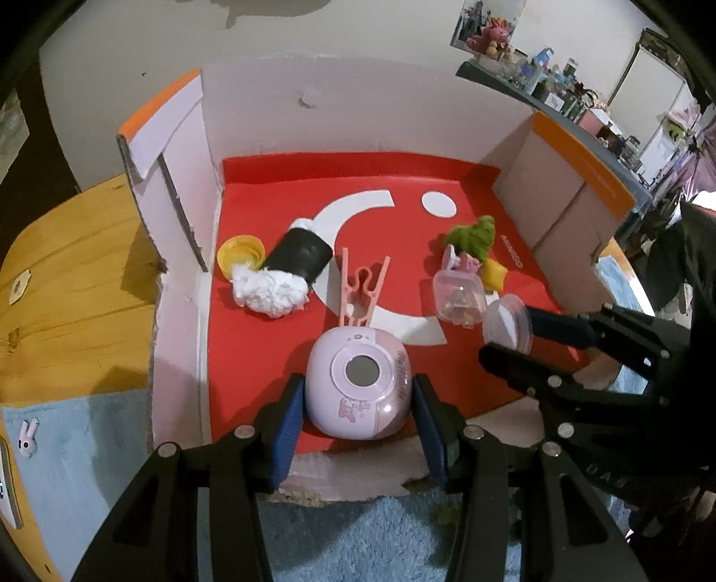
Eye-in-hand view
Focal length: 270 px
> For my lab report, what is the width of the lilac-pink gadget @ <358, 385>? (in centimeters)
4.2 cm
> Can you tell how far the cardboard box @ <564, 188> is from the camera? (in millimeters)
163 mm
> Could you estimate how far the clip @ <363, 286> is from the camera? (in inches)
6.0 in
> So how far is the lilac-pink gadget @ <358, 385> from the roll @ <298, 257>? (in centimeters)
7.8 cm
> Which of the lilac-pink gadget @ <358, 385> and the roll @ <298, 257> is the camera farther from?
the roll
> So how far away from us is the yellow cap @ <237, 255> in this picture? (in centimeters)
15.4 cm
